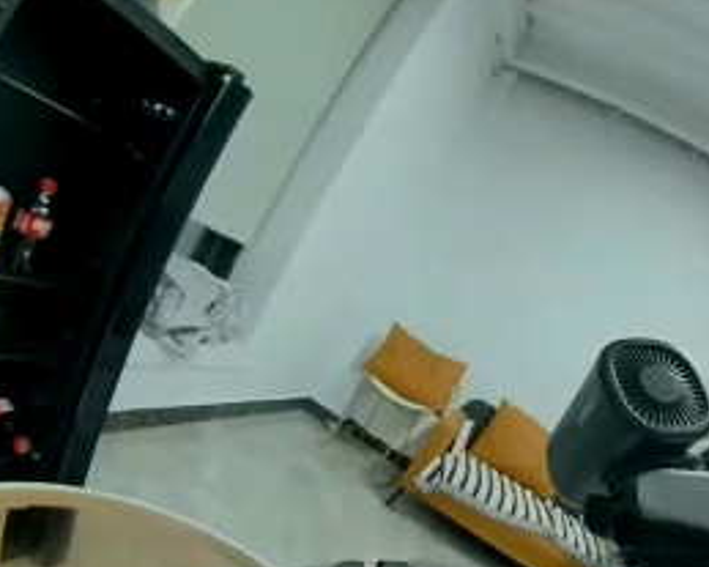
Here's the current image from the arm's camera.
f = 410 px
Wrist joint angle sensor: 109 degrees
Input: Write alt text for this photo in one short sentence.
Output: A tilted view of a pale-walled room with a black shelf holding bottles, an orange sofa and a chair with an orange cushion.
Input: Looking at this photo, what's the depth of the spot at x=641, y=417?
Output: 0.18 m
Input: The spot at pixel x=376, y=116 nearer to the lens than the spot at pixel x=469, y=376? True or false?
Output: true
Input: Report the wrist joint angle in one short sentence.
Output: The wrist joint angle is 109 degrees.
Input: Please report the distance between the lens and the spot at pixel x=406, y=406.
Output: 2.13 m
Input: If you measured from the camera, would the spot at pixel x=403, y=505 or the spot at pixel x=674, y=143 be closer?
Output: the spot at pixel x=403, y=505
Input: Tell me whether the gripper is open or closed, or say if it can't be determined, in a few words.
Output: Can't tell from this view.
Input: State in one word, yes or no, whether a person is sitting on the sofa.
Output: No
